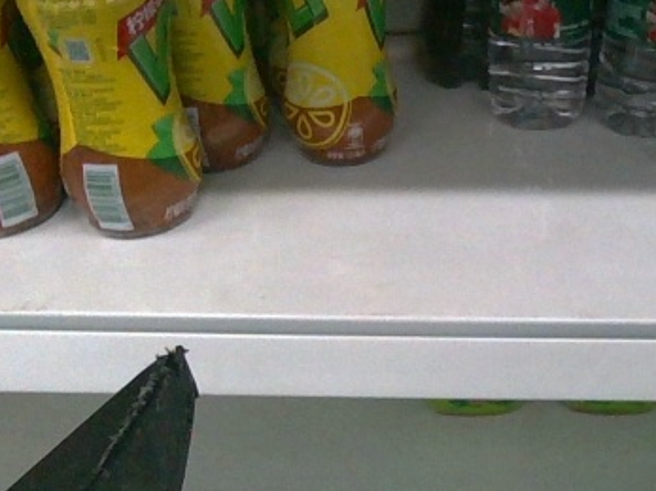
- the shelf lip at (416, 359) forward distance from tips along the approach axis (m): 0.178
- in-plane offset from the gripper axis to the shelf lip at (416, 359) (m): left 0.014; down 0.152
